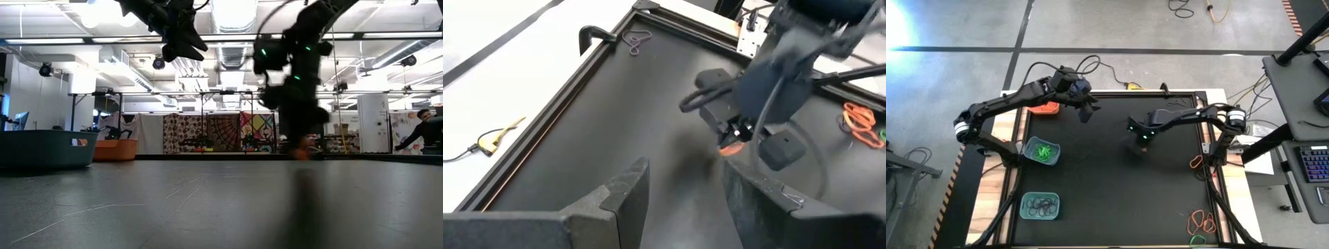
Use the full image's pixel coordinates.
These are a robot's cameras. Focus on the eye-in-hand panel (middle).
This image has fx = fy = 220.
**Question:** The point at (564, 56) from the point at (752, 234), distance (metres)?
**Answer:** ~1.790m

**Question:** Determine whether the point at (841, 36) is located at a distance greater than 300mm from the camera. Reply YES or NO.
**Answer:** NO

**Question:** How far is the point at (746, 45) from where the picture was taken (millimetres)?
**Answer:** ~606mm

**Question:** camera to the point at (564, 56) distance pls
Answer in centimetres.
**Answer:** ~160.2cm

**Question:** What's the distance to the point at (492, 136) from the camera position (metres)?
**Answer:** ~1.168m

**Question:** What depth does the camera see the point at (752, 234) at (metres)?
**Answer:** ~0.077m

